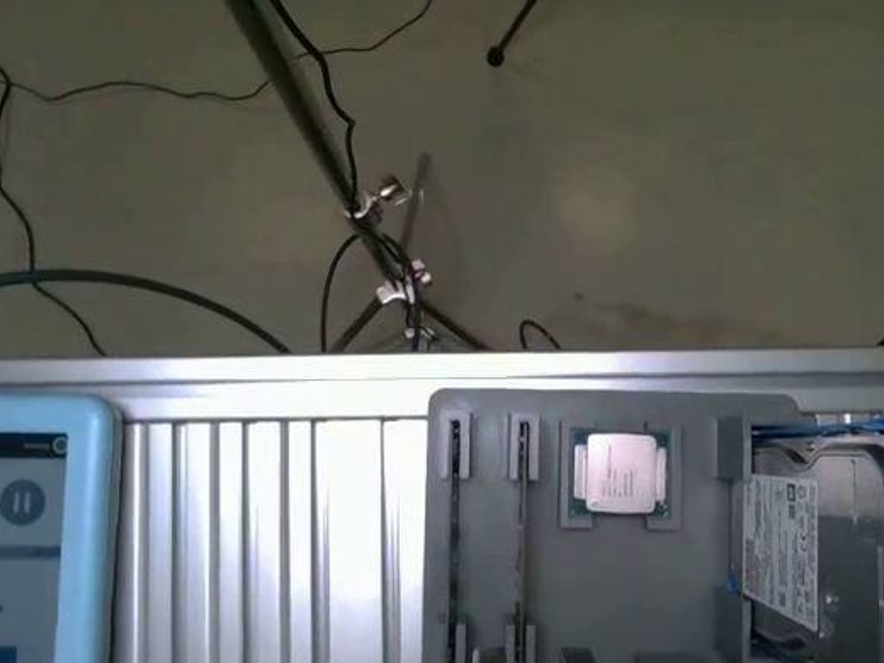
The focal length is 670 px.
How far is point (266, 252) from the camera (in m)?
1.233
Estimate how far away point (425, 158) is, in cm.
125.2
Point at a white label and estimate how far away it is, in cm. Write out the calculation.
Pixel: (779, 505)
Edges: (780, 478), (780, 612)
Apparent span = 612 − 478 = 134 px
True span ≈ 6.1 cm
Distance from the camera = focal length × true span ÷ apparent span = 670 × 6.1 ÷ 134 = 30.5 cm
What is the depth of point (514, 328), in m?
1.228
